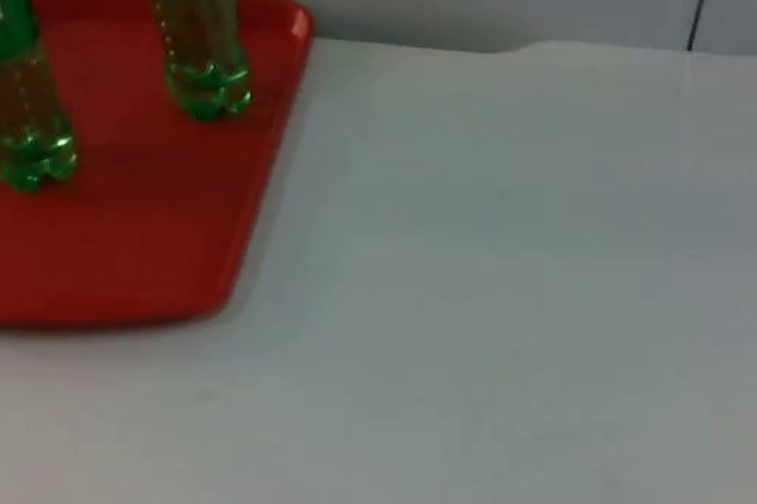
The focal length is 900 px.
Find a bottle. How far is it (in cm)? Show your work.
Location: (206, 63)
Opposite edges: (165, 59), (241, 46)
Size in the image = √((241 − 165)² + (59 − 46)²) = 77 px
True size ≈ 5.3 cm
Depth = focal length × true size / size in the image = 900 × 5.3 / 77 = 61.9 cm
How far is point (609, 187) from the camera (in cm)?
61.0
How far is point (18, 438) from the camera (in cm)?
47.4
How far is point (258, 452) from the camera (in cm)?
46.9
